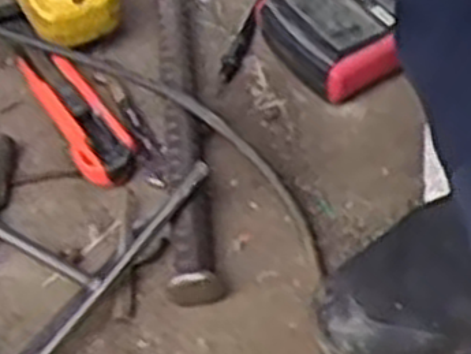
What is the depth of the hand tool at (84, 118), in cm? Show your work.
Opposite edges: (21, 50), (117, 186)
Actual size across the view ≈ 10.2 cm
Size in pixels = √((117 - 21)² + (186 - 50)²) = 166 px
Focal length ≈ 1060 px
Depth = focal length × actual size / size in pixels = 1060 × 10.2 / 166 = 65.1 cm
